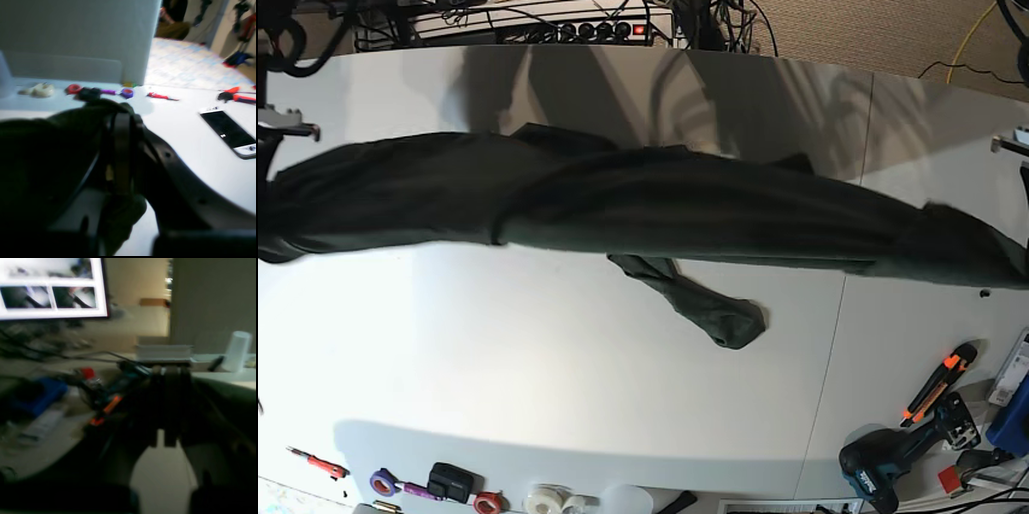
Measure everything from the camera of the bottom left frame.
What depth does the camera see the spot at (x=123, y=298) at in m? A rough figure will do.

1.41m.

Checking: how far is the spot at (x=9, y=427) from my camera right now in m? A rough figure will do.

0.53m.

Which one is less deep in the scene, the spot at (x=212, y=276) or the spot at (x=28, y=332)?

The spot at (x=212, y=276).

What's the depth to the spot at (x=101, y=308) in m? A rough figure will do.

0.60m.

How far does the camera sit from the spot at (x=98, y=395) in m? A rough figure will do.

0.55m.

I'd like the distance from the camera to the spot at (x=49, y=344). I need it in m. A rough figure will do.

0.84m.

